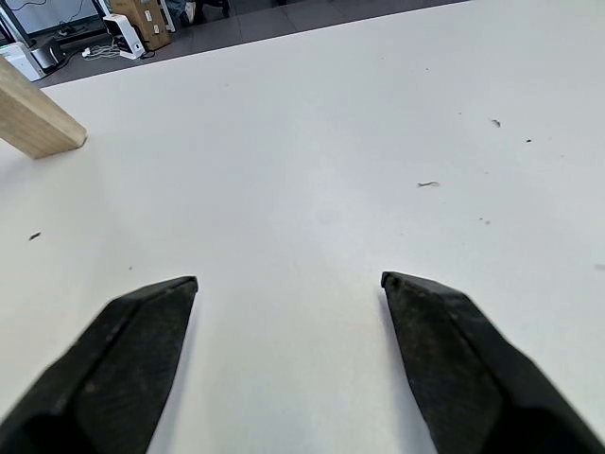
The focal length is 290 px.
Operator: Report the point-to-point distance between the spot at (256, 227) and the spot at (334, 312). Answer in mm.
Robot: Around 53 mm.
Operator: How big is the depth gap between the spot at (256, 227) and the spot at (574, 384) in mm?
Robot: Around 49 mm.
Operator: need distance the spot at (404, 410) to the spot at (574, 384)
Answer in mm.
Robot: Around 50 mm.
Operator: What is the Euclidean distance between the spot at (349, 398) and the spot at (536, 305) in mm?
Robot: Around 70 mm.
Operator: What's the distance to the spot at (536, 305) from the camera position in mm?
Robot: Around 96 mm.
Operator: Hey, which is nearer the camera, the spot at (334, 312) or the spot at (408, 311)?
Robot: The spot at (408, 311).
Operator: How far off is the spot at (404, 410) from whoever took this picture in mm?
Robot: Around 82 mm.
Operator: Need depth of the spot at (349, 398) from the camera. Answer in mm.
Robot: Around 86 mm.
